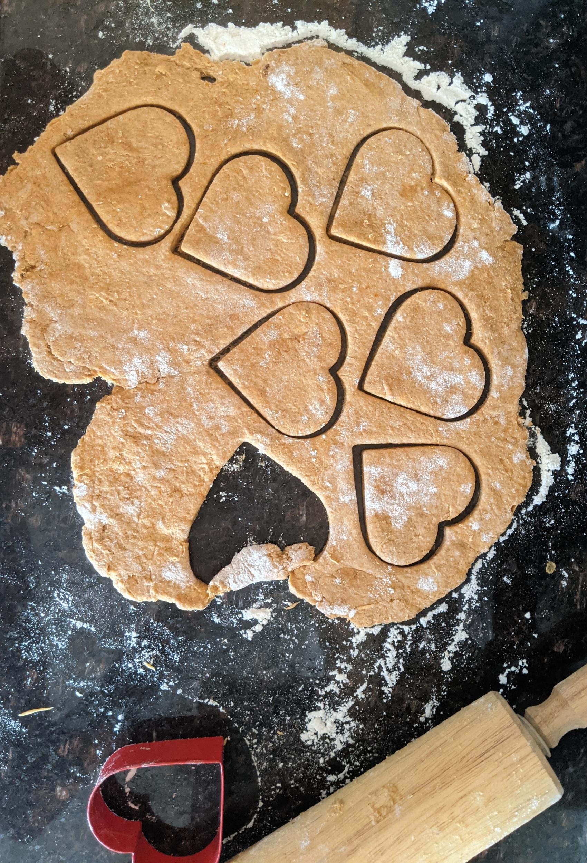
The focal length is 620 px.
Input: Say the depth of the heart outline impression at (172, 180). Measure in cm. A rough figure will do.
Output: 32 centimetres.
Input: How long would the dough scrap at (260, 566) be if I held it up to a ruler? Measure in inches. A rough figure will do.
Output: 2 inches.
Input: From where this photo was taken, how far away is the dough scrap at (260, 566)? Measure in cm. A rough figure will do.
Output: 33 centimetres.
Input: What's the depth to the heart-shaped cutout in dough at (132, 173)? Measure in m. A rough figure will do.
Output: 0.31 metres.
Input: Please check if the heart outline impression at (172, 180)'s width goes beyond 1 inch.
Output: Yep.
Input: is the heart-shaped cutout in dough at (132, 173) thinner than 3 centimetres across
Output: Nope.
